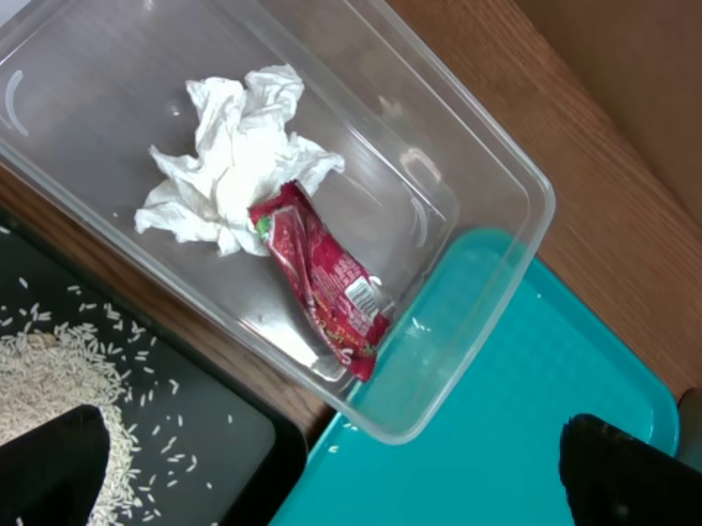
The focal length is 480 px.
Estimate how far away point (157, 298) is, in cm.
30.3
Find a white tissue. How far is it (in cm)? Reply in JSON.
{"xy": [252, 159], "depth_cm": 27.6}
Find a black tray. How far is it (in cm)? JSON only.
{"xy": [249, 450], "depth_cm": 31.7}
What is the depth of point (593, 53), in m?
0.426
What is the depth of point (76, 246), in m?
0.289
